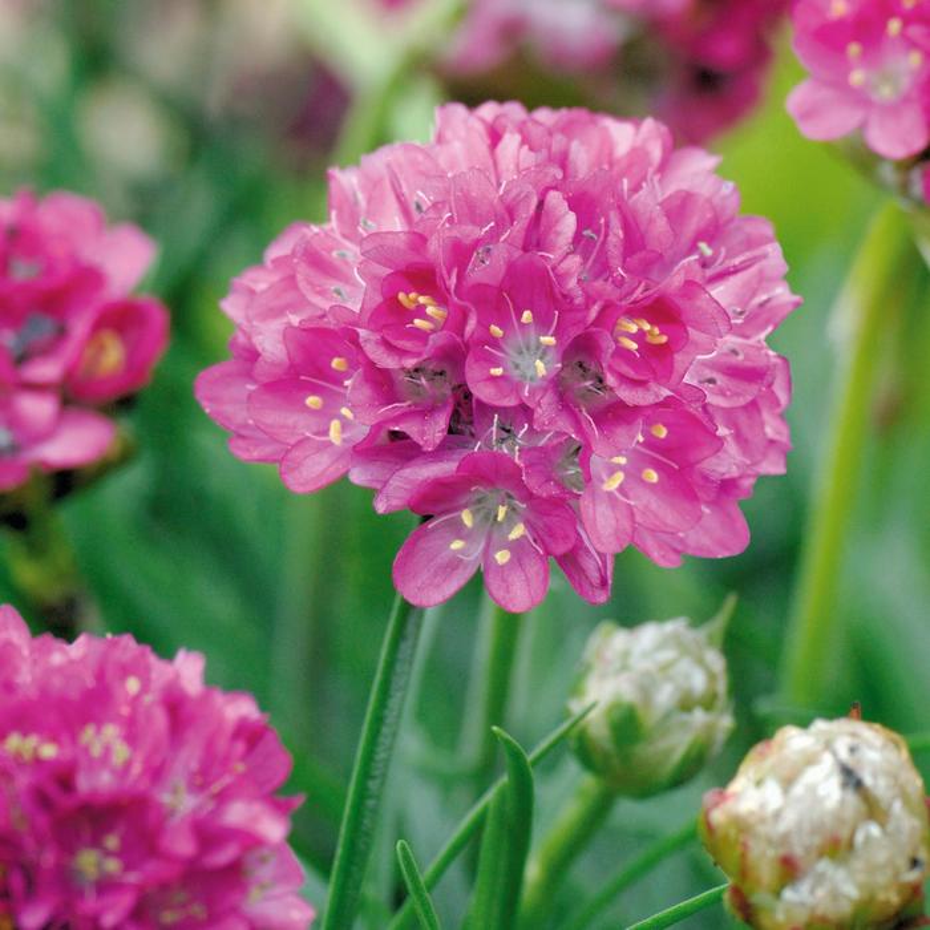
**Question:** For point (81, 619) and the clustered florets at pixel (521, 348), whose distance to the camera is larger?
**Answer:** Point (81, 619)

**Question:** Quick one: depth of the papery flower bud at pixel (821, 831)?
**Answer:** Roughly 9.3 centimeters

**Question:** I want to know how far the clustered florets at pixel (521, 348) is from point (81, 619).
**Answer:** Roughly 4.7 centimeters

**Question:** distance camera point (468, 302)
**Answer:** Roughly 9.8 centimeters

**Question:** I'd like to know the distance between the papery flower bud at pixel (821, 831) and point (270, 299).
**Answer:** Roughly 3.2 centimeters

